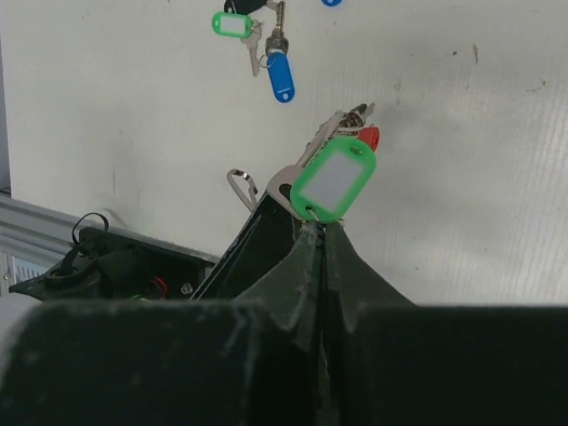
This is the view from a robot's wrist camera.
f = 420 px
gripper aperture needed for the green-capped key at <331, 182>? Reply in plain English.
I'd estimate 2.2 centimeters.

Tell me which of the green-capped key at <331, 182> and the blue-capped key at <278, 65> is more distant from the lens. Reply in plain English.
That would be the blue-capped key.

